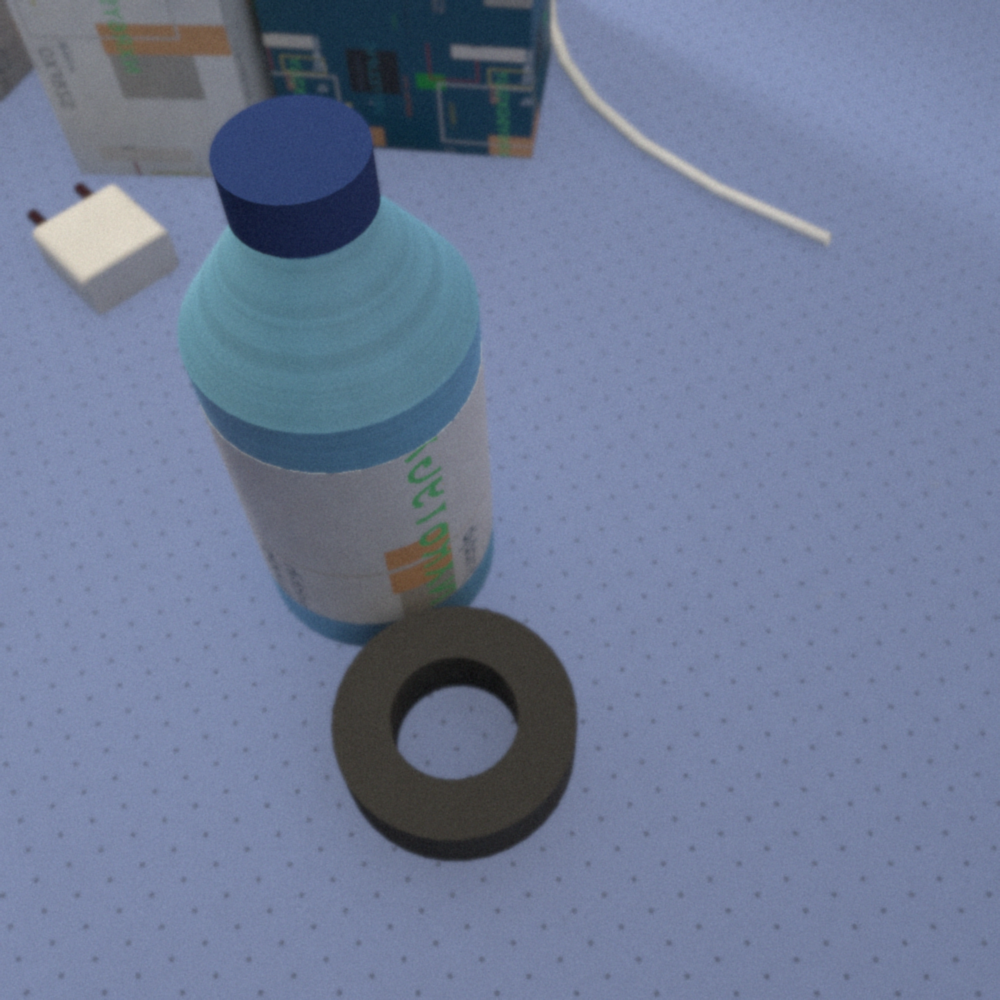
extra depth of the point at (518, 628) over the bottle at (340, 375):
7.0cm
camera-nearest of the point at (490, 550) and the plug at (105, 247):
The point at (490, 550)
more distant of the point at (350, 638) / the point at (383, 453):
The point at (350, 638)
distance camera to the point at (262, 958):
26.8cm
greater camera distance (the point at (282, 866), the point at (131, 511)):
The point at (131, 511)
